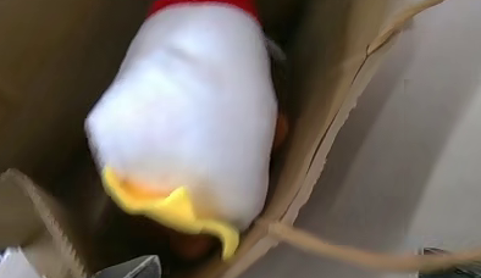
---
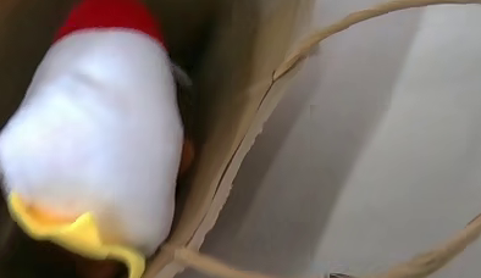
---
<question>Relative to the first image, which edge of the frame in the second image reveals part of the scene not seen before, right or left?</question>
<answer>Right</answer>
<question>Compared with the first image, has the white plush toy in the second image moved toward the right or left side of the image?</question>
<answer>Left</answer>
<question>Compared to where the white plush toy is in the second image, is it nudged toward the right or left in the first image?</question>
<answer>Right</answer>
